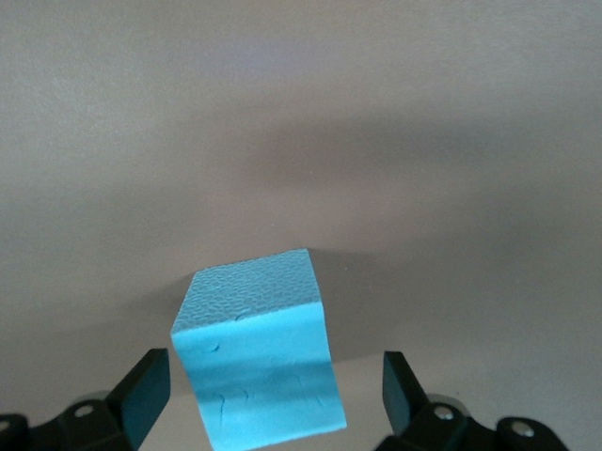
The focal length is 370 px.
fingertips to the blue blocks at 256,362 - 0.024 meters
